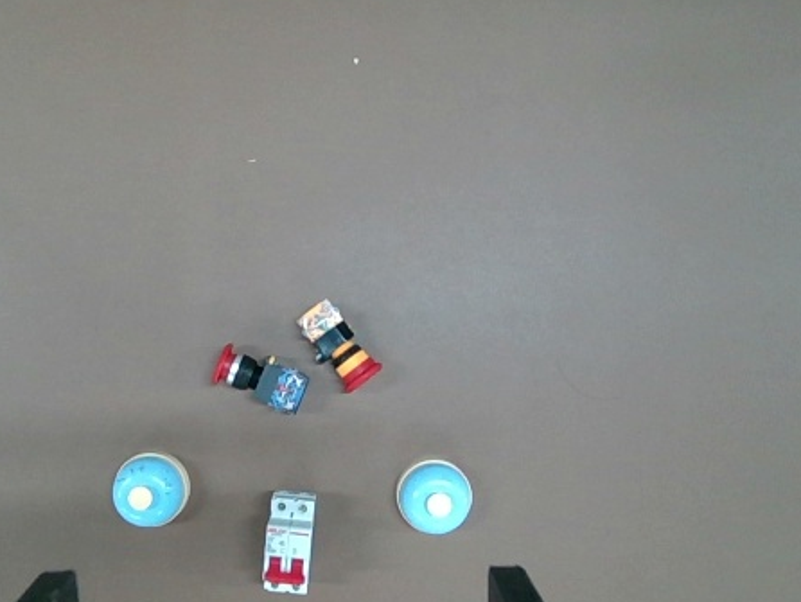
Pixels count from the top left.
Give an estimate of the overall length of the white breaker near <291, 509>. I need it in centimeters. 7.8
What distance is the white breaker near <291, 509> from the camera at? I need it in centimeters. 56.8
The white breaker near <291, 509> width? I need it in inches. 1.4
